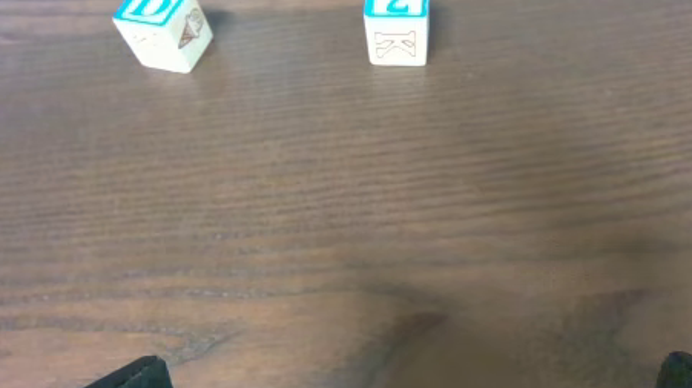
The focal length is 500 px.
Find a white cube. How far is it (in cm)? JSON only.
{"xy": [160, 20], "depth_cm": 23.7}
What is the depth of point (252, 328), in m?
0.193
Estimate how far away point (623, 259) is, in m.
0.201
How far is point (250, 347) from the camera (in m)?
0.189
